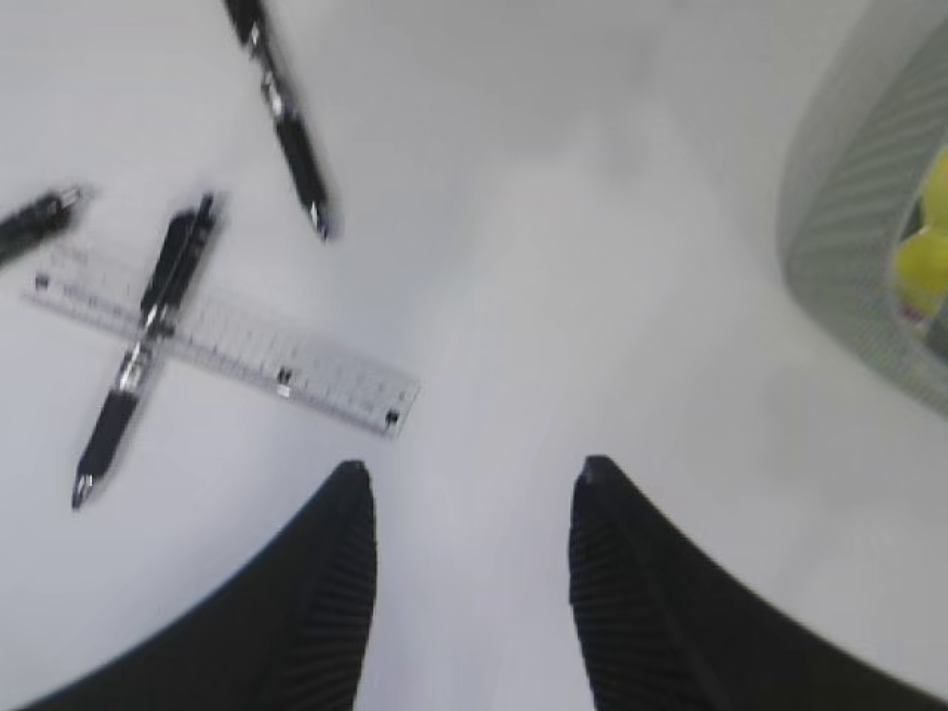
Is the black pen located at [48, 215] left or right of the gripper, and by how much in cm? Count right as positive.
-17
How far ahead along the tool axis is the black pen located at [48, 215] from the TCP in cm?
19
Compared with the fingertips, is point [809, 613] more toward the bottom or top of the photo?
bottom
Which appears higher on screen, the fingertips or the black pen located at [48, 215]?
the black pen located at [48, 215]
